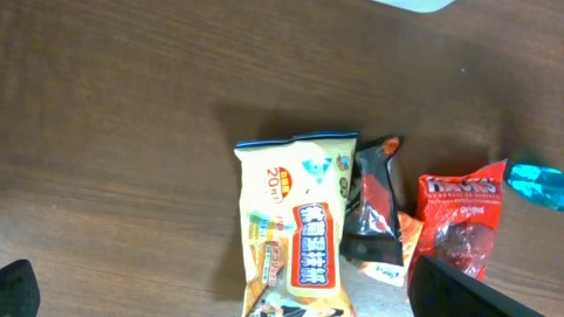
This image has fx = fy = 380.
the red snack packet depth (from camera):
40.1 centimeters
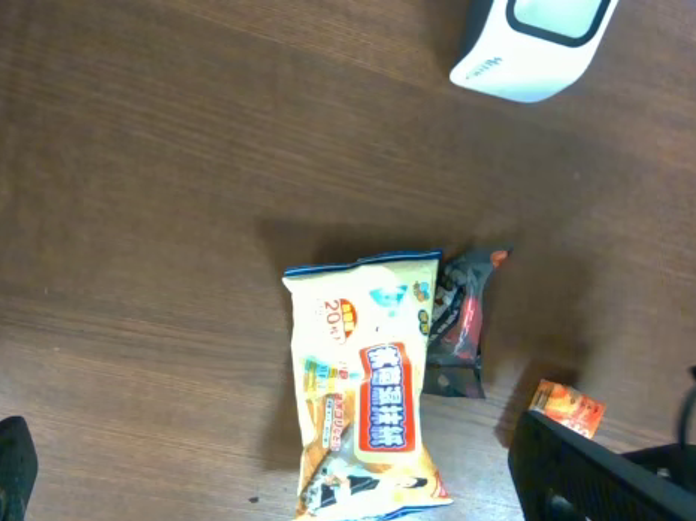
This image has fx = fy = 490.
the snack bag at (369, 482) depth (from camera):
35.9 centimeters
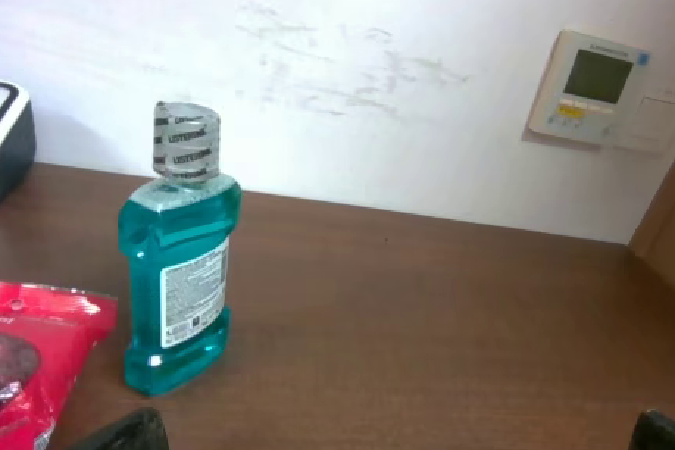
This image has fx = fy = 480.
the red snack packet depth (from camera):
26.7 centimeters
